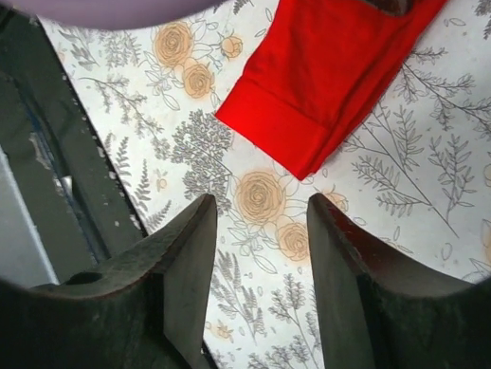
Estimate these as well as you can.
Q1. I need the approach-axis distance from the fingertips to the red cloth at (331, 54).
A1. Roughly 143 millimetres ahead of the tips.

